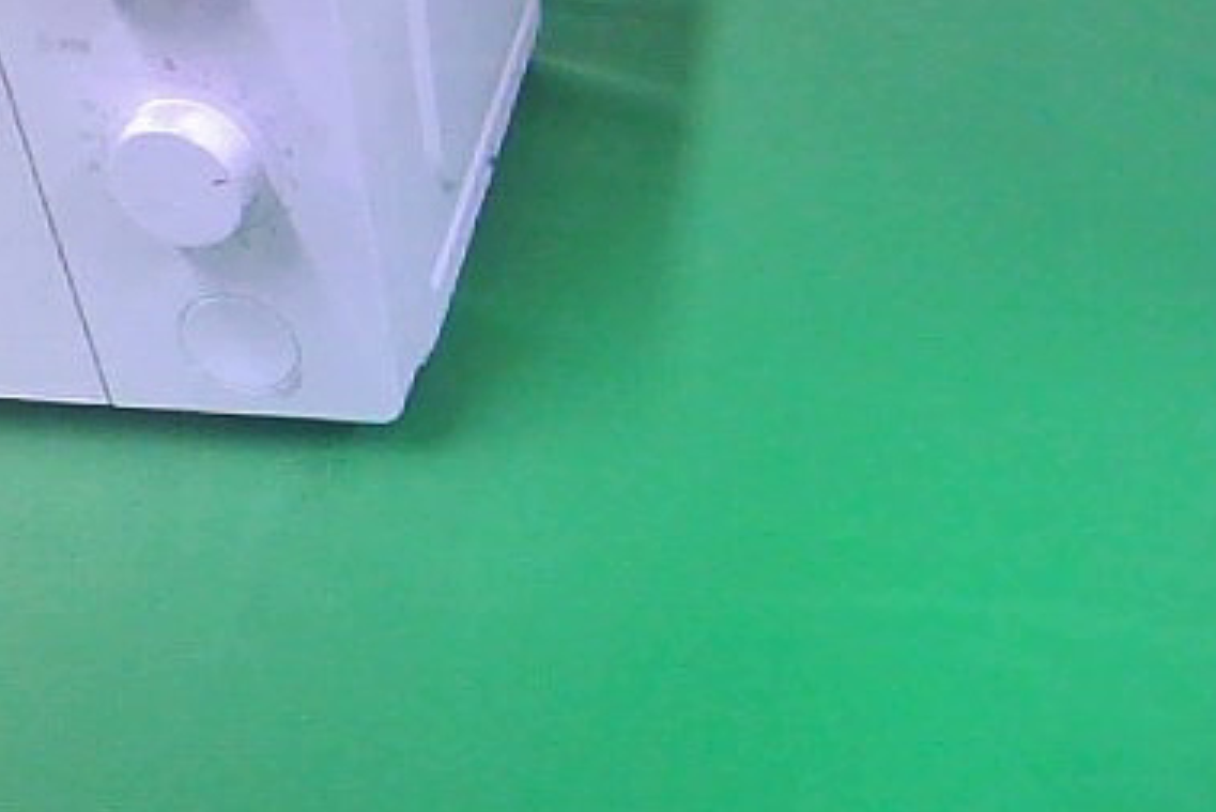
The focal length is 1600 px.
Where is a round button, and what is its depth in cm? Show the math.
Position in the image: (184, 162)
Edges: (154, 236), (213, 108)
Size in the image = √((213 − 154)² + (236 − 108)²) = 141 px
Real size ≈ 3.9 cm
Distance from the camera = focal length × real size / size in the image = 1600 × 3.9 / 141 = 44.3 cm
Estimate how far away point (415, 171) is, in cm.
50.5
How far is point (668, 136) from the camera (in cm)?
66.4
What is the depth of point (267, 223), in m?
0.46
